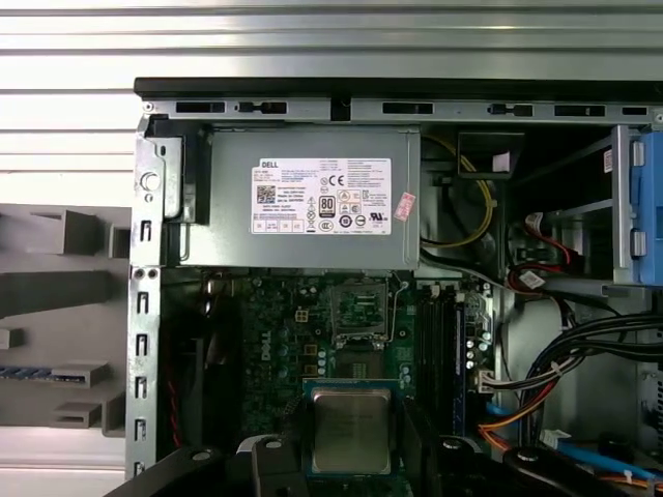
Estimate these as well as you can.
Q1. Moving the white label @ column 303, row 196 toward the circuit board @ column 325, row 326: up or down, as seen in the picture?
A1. down

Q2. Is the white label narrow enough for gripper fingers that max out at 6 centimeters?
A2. yes

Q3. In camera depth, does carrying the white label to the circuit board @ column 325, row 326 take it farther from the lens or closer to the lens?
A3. farther

